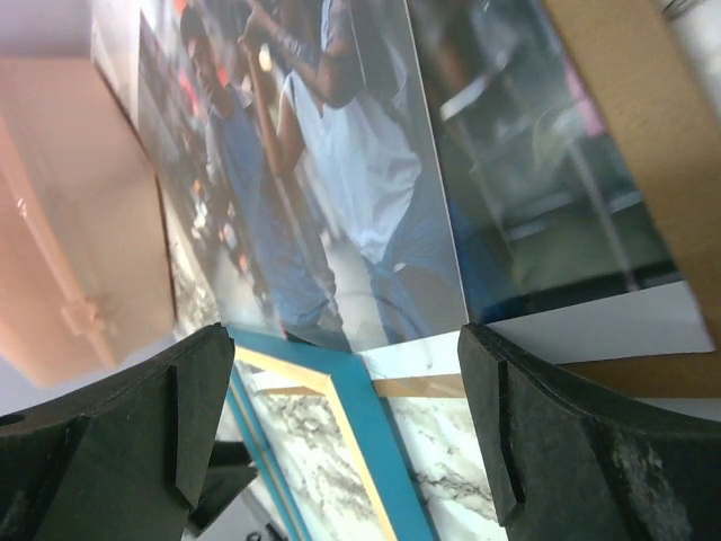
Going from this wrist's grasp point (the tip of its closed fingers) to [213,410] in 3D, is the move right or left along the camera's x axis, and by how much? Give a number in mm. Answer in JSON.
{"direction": "left", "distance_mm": 37}

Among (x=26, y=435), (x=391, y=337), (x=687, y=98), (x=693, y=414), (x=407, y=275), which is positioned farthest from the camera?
(x=391, y=337)

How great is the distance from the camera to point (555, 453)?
0.074 m

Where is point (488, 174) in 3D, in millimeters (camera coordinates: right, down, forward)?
(35, -28, 125)

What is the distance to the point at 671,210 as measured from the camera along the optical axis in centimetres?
9.1

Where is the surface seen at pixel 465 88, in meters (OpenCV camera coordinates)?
(0.028, -0.050, 0.120)

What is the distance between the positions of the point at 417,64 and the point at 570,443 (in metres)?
0.109

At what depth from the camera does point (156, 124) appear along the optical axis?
1.232 feet

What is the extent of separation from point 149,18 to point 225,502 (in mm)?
460

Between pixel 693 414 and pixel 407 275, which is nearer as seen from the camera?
pixel 693 414

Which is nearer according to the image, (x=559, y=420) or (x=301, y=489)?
(x=559, y=420)

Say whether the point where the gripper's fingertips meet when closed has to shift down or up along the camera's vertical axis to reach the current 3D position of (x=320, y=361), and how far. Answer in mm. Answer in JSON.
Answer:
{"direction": "down", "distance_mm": 29}

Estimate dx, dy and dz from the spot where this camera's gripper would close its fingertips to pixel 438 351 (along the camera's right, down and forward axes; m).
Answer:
(0.036, 0.012, 0.028)

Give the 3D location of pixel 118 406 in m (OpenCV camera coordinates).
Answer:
(-0.044, 0.024, 0.079)

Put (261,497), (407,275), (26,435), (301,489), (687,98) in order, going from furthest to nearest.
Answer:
(261,497), (301,489), (407,275), (687,98), (26,435)

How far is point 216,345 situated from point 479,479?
13.4 centimetres

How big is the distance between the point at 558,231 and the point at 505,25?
0.052 m

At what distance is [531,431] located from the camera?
3.35 inches

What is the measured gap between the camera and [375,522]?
1.067 feet

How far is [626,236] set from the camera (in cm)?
10.1

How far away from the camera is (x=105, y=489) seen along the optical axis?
0.073 m

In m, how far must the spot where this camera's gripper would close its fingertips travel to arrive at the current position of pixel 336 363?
0.089

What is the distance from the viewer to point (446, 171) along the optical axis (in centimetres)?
13.7

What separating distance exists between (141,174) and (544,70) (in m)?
0.430

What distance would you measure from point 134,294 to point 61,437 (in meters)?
0.575

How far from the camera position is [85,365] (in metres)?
0.648

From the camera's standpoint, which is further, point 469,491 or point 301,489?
point 301,489
